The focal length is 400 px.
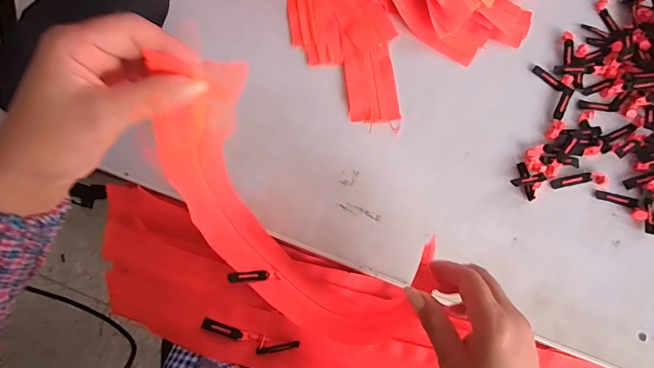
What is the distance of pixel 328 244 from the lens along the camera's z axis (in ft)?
1.527

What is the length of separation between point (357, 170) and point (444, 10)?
23.8cm

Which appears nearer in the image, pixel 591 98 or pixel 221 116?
pixel 221 116

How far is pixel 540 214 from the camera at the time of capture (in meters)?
0.461

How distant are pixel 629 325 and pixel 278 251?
0.394 m

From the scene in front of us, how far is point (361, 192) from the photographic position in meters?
0.482

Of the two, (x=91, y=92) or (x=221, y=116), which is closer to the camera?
(x=91, y=92)

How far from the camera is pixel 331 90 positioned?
51.9cm

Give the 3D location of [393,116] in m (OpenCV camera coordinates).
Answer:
(0.085, -0.086, 0.507)

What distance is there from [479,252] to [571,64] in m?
0.281

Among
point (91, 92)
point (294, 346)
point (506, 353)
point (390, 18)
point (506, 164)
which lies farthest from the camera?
point (390, 18)

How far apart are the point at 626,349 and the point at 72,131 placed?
0.543 m

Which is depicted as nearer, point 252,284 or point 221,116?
point 221,116

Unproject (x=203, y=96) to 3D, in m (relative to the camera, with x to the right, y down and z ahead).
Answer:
(-0.079, -0.056, 0.255)

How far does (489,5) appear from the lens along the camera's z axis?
52.4cm

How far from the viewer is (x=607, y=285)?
439 millimetres

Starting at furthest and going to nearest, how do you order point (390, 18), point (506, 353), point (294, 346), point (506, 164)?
point (390, 18), point (506, 164), point (294, 346), point (506, 353)

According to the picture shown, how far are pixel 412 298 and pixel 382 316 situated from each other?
0.162 m

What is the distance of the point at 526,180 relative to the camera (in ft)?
1.532

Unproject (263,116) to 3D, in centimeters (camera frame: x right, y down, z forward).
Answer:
(-8.1, -8.7, 51.0)

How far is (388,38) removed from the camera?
1.765 feet

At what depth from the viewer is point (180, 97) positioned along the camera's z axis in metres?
0.244

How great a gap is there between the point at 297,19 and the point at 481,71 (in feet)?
0.854
